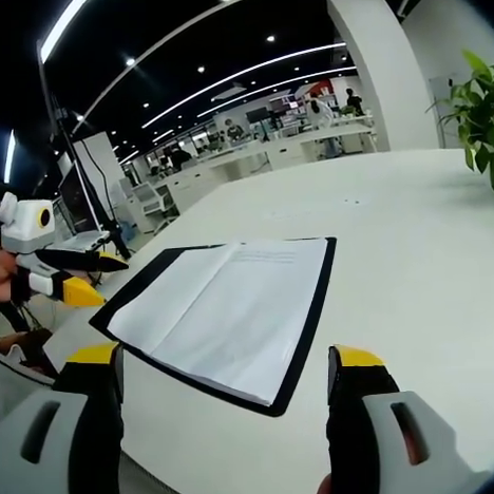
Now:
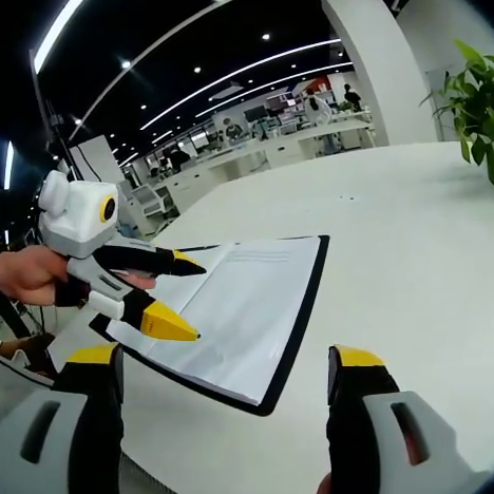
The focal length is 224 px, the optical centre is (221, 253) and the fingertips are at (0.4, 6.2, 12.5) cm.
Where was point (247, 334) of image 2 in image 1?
[257, 334]
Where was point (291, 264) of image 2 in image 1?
[299, 265]
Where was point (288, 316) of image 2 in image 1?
[298, 316]
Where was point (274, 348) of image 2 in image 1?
[286, 350]
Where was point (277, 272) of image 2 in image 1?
[284, 273]
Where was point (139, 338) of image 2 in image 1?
[143, 337]
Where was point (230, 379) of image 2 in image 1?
[241, 379]
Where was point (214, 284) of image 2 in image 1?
[221, 283]
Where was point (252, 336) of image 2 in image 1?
[261, 337]
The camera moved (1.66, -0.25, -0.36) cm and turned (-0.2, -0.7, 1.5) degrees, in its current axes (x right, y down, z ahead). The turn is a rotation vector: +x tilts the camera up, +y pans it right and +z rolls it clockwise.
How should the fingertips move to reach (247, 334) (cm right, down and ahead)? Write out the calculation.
In image 1: (257, 334)
Lens distortion: small
With the camera's turn undone = (257, 334) rotated by (0.2, 0.7, -1.5) degrees = (262, 332)
Disparity in x = 262 - 247 = 15 px
Pixels from centre = 262 - 221 = 41 px
Depth = (focal length * move right - pixels from centre * move ahead) / disparity = (224 * 1.66 - 41 * (-0.36)) / 15 = (371.84 - (-14.76)) / 15 = 386.6 / 15 = 25.8 cm
Right of the camera: about 3.1 cm
Down from the camera: about 9.8 cm
Offset = (right, down, depth) - fingertips = (3.1, 9.8, 25.8) - (0.4, 6.2, 12.5) = (2.7, 3.6, 13.3) cm
Between the fingers? no
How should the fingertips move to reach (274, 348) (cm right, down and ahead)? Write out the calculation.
In image 1: (286, 350)
Lens distortion: too large to triangulate
Estimated depth: about 22.5 cm
Right of the camera: about 5.8 cm
Down from the camera: about 10.5 cm
Offset = (right, down, depth) - fingertips = (5.8, 10.5, 22.5) - (0.4, 6.2, 12.5) = (5.4, 4.3, 10.0) cm
Between the fingers? no
